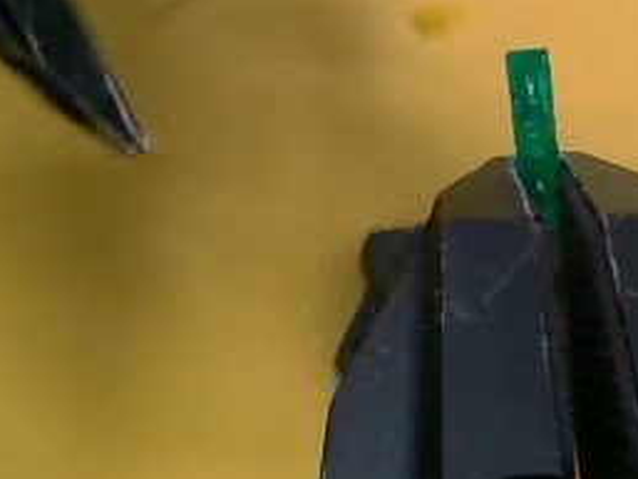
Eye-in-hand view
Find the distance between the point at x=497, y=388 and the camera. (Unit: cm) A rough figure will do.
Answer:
I'd estimate 6 cm.
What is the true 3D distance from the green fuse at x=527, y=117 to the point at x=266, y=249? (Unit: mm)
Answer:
Just about 118 mm.
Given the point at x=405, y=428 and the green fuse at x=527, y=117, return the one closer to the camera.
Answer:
The nearer one is the point at x=405, y=428.
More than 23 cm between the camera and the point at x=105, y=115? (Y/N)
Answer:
N
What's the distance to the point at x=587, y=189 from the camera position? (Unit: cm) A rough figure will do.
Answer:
Close to 8 cm.
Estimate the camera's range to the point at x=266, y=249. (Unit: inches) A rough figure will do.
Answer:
Depth: 8 in.
